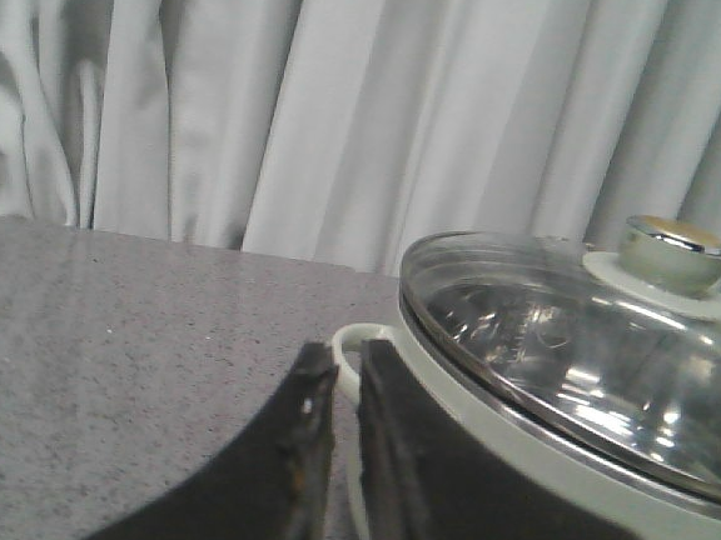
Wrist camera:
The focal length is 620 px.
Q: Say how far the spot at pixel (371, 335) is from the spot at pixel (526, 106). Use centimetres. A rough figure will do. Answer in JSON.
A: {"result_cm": 45}
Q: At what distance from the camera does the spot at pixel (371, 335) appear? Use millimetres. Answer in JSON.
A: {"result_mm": 290}
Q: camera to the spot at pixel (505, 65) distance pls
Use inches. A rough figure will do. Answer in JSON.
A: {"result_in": 25}
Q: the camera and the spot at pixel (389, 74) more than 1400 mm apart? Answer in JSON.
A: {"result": false}
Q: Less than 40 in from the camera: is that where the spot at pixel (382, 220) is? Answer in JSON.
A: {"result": true}
